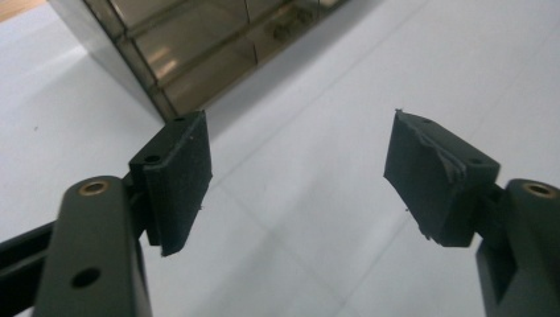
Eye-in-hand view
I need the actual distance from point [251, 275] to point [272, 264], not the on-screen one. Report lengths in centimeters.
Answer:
Around 1.2 cm.
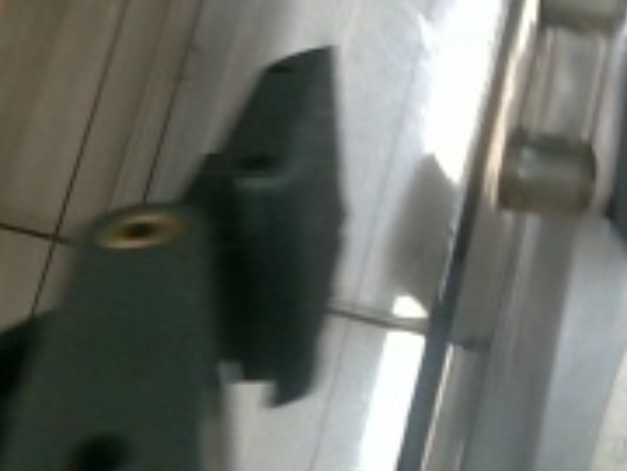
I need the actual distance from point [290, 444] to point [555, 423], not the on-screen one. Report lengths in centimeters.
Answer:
Around 4.2 cm.
